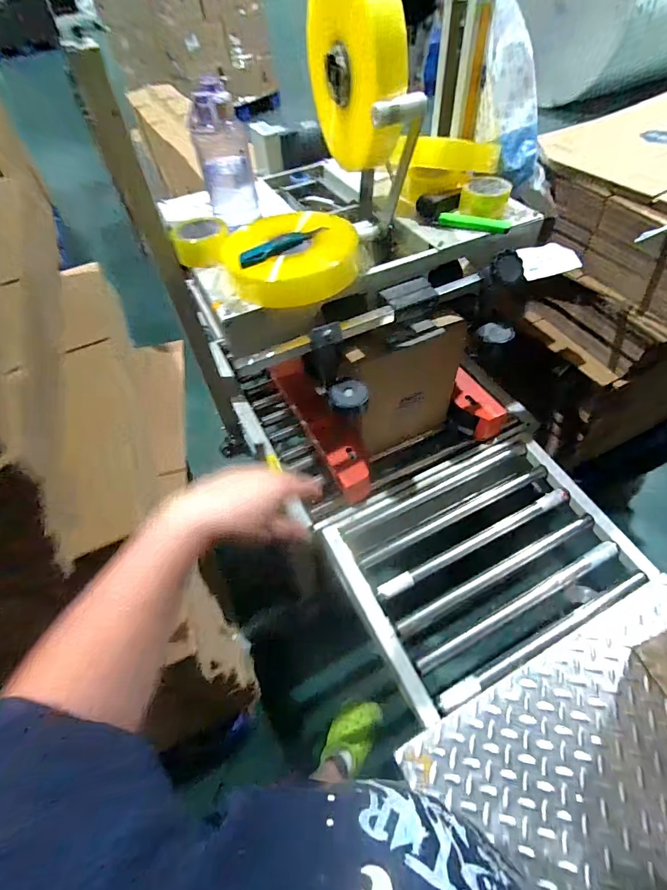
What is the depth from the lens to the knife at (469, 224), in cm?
82.4
